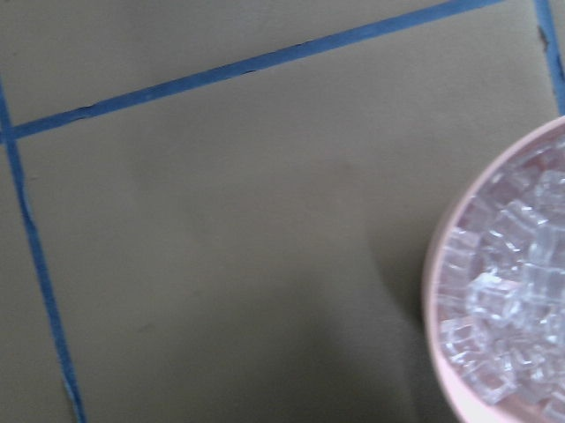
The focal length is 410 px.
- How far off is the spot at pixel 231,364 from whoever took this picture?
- around 31.3 cm
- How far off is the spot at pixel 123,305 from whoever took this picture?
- around 31.5 cm
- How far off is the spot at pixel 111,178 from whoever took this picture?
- around 31.1 cm
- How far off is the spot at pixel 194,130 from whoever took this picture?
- around 30.6 cm
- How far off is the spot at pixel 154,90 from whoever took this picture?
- around 30.7 cm
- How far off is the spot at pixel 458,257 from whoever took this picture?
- around 24.4 cm
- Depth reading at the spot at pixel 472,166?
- around 29.6 cm
